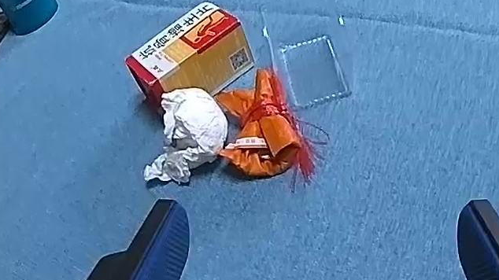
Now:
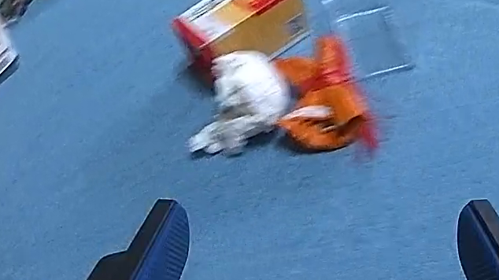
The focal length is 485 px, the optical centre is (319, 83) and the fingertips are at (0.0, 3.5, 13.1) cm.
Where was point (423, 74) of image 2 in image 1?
[359, 100]
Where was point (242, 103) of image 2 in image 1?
[187, 135]
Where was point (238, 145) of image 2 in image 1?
[185, 175]
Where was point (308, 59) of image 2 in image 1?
[249, 91]
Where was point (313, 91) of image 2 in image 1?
[252, 122]
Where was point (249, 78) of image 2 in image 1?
[191, 112]
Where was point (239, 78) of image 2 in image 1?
[183, 113]
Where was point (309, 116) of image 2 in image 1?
[249, 146]
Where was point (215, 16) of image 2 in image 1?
[163, 54]
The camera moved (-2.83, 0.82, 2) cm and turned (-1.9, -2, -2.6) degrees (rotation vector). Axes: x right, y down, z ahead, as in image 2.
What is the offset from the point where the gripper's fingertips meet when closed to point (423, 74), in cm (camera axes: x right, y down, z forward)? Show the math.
Same point in image 1: (359, 100)
Lens distortion: small
With the camera's turn undone = (359, 100) rotated by (1.9, 2, 2.6) degrees = (376, 86)
Parallax in x = 376 − 423 = -47 px
Pixels from centre = 376 − 319 = 57 px
Depth = (focal length × move right − pixels from centre × move ahead) ÷ parallax = (485 × (-2.83) − 57 × 2) ÷ (-47) = (-1372.55 − 114) ÷ (-47) = -1486.55 ÷ (-47) = 31.6 cm
Right of the camera = (x − centre x) × depth ÷ focal length = (423 − 319) × 31.6 ÷ 485 = 6.8 cm
Down from the camera = (y − centre y) × depth ÷ focal length = (74 − 83) × 31.6 ÷ 485 = -0.6 cm
From the fingertips = (right, down, depth) − fingertips = (6.8, -0.6, 31.6) − (0.0, 3.5, 13.1) = (6.8, -4.1, 18.5) cm
Between the fingers? no
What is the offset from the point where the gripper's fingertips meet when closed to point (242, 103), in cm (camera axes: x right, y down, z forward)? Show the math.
Same point in image 1: (187, 135)
Lens distortion: too large to triangulate
Estimated depth ≈ 26.7 cm
Right of the camera = (x − centre x) × depth ÷ focal length = (242 − 319) × 26.7 ÷ 485 = -4.2 cm
Down from the camera = (y − centre y) × depth ÷ focal length = (103 − 83) × 26.7 ÷ 485 = 1.1 cm
From the fingertips = (right, down, depth) − fingertips = (-4.2, 1.1, 26.7) − (0.0, 3.5, 13.1) = (-4.2, -2.4, 13.6) cm
Between the fingers? no
